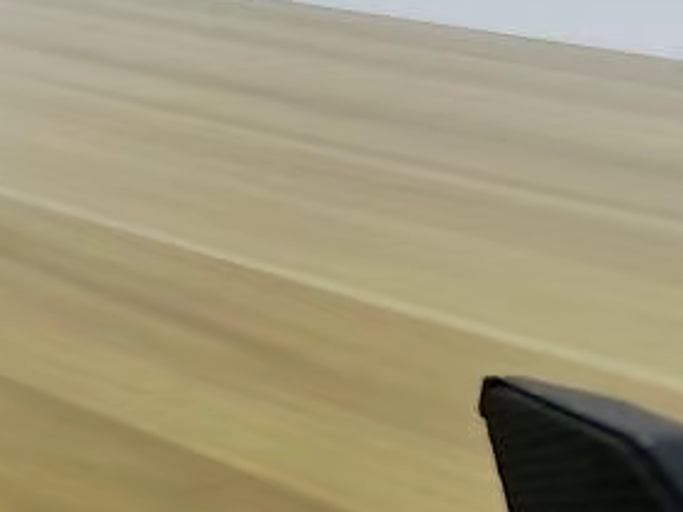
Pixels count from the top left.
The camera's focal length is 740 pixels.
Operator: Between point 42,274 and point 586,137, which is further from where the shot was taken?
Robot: Point 586,137.
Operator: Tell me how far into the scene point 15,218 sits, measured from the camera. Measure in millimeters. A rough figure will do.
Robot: ~228 millimeters.
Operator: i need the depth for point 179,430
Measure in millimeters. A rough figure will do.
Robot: ~156 millimeters.
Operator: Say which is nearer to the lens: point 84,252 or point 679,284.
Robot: Point 84,252.
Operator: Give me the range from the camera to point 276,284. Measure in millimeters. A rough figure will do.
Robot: ~220 millimeters.
